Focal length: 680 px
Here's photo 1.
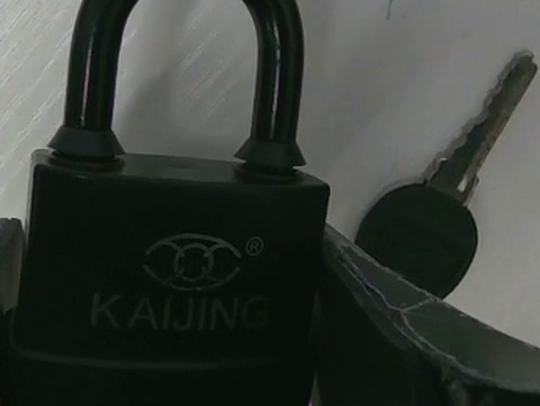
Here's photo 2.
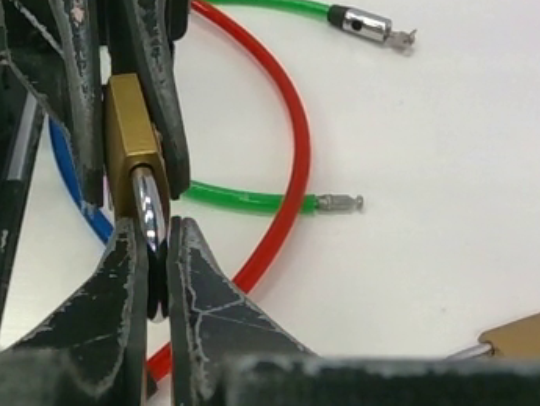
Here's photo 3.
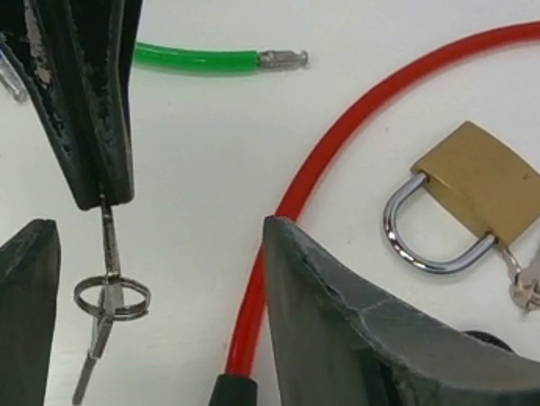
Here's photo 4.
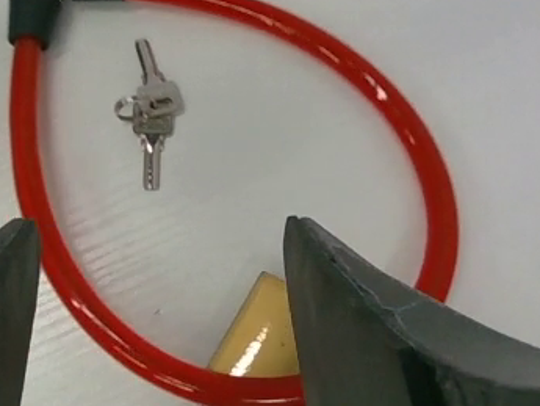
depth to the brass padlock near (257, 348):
268mm
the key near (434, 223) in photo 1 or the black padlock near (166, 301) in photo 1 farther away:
the key
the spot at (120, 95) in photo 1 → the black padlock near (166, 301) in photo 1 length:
56mm
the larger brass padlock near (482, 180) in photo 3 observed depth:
404mm
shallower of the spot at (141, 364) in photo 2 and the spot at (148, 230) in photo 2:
the spot at (141, 364) in photo 2
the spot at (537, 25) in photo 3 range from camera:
489mm
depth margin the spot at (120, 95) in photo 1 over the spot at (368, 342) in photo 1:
47mm
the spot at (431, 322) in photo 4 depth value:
93mm
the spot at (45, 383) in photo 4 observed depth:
270mm
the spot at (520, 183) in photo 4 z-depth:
315mm
